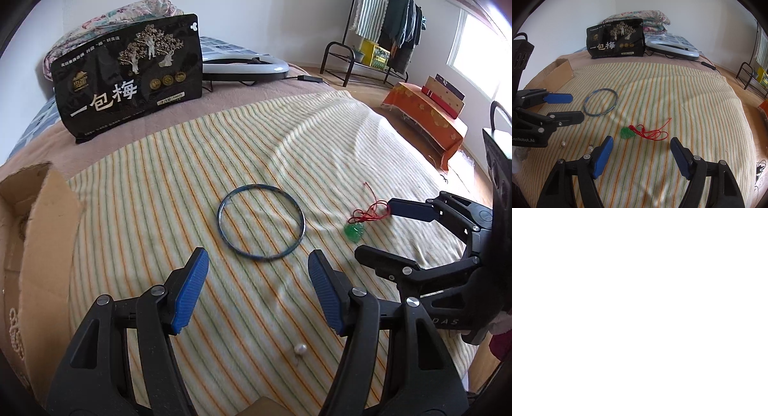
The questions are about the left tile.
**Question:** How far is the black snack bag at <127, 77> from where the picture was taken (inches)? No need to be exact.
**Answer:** 8 inches

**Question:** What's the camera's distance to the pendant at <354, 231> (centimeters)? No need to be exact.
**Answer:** 16 centimeters

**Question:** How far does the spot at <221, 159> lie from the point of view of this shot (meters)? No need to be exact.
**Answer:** 0.19 meters

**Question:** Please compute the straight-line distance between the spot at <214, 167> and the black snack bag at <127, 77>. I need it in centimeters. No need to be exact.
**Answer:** 20 centimeters

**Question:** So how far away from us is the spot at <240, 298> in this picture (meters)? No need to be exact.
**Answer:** 0.12 meters

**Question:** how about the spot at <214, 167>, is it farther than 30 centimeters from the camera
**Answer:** No

